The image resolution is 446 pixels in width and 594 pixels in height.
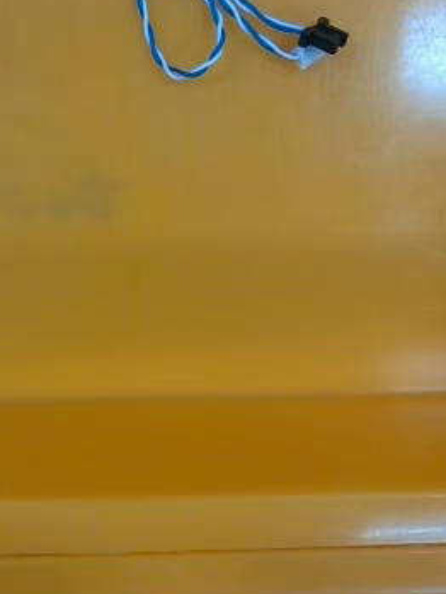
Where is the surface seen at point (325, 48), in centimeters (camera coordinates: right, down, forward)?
(2.8, -6.9, 20.2)

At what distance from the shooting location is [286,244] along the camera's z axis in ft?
0.71

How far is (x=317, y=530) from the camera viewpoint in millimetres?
163

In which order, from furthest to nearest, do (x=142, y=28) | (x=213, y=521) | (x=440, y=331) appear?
(x=440, y=331), (x=142, y=28), (x=213, y=521)

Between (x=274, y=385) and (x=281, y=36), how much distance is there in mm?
105

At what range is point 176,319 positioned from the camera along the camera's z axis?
216 millimetres

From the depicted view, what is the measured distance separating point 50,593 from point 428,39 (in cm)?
18.7

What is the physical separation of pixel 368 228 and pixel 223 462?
0.09 metres

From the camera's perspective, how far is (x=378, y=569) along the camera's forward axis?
0.545ft

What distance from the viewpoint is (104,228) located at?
0.686 ft

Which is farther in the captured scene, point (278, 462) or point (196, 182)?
point (196, 182)

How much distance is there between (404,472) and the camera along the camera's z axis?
0.576 feet

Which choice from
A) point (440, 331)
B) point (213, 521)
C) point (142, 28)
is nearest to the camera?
point (213, 521)

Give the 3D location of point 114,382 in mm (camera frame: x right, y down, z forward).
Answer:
(-35, 28, 217)

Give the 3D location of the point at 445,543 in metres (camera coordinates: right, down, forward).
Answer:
(0.056, 0.062, 0.167)

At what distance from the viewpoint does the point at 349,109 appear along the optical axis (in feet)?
0.69

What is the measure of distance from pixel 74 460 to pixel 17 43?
120 millimetres

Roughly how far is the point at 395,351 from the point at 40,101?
136 millimetres

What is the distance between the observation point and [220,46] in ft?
0.67

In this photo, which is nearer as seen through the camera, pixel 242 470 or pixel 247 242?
pixel 242 470

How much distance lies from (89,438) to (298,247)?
87 millimetres

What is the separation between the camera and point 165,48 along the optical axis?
0.665 feet
